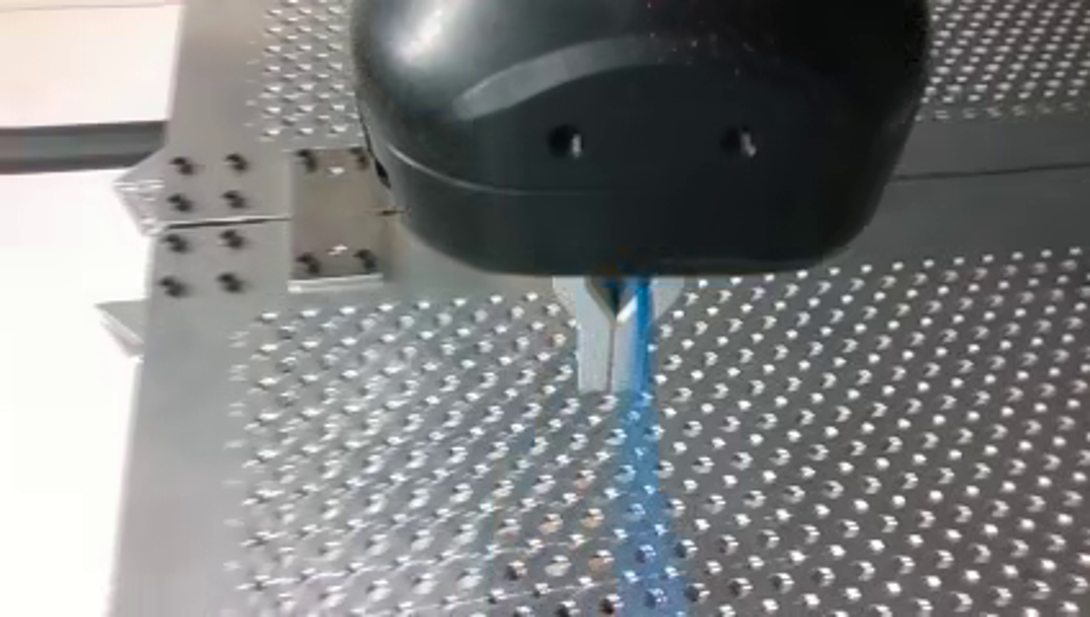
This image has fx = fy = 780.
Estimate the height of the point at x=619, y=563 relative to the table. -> 0.0 inches
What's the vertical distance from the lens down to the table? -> 13.9 inches
